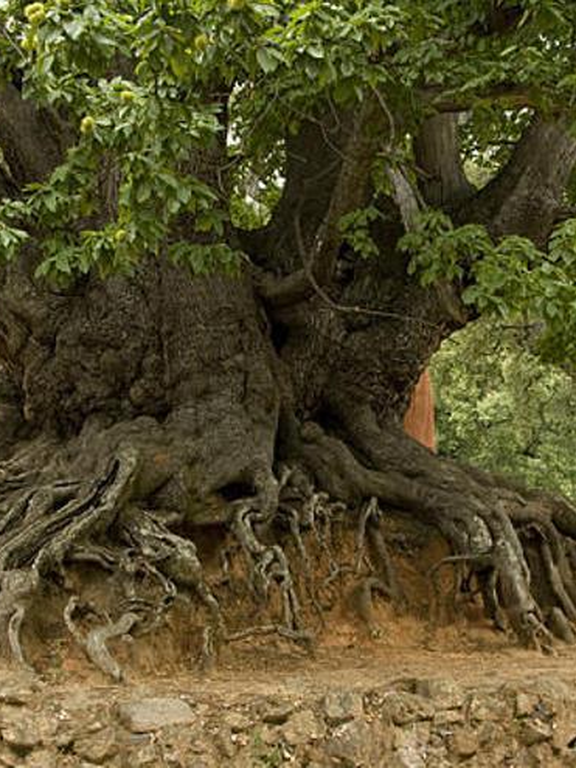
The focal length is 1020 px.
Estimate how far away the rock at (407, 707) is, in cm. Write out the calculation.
Endpoints: (380, 713), (432, 704)
True size ≈ 21.4 cm
Apparent size = √((432 − 380)² + (713 − 704)²) = 53 px
Distance = focal length × true size ÷ apparent size = 1020 × 21.4 ÷ 53 = 411.8 cm
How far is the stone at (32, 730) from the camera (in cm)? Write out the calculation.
Endpoints: (0, 730), (55, 730)
True size ≈ 21.1 cm
Apparent size = 55 − 0 = 55 px
Distance = focal length × true size ÷ apparent size = 1020 × 21.1 ÷ 55 = 391.3 cm
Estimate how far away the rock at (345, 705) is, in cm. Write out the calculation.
Endpoints: (321, 706), (364, 706)
True size ≈ 17.4 cm
Apparent size = 364 − 321 = 43 px
Distance = focal length × true size ÷ apparent size = 1020 × 17.4 ÷ 43 = 412.7 cm
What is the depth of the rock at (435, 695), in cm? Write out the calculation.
Endpoints: (414, 691), (461, 691)
True size ≈ 20.2 cm
Apparent size = 461 − 414 = 47 px
Distance = focal length × true size ÷ apparent size = 1020 × 20.2 ÷ 47 = 438.4 cm
